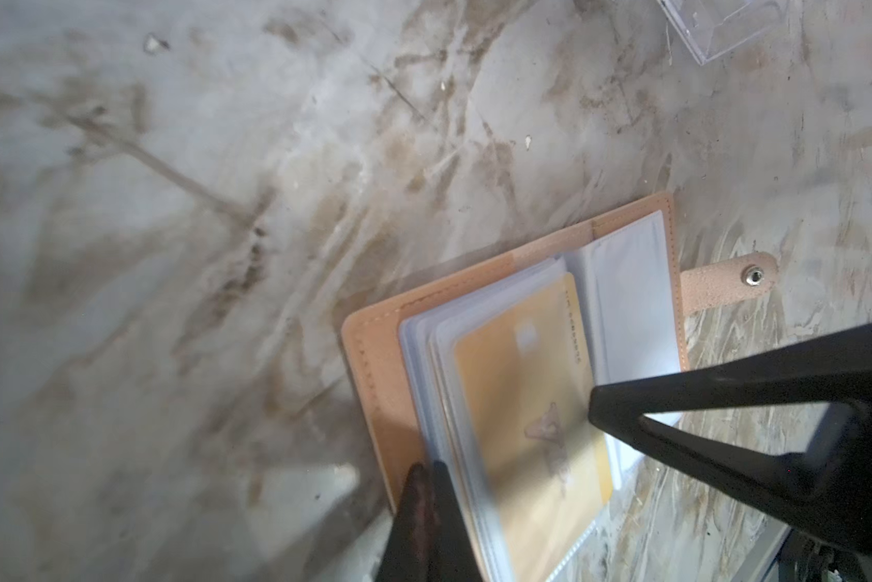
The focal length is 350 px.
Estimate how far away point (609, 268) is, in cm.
13.3
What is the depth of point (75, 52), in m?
0.06
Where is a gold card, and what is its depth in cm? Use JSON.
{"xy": [524, 373], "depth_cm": 10.7}
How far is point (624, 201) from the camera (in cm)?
15.0
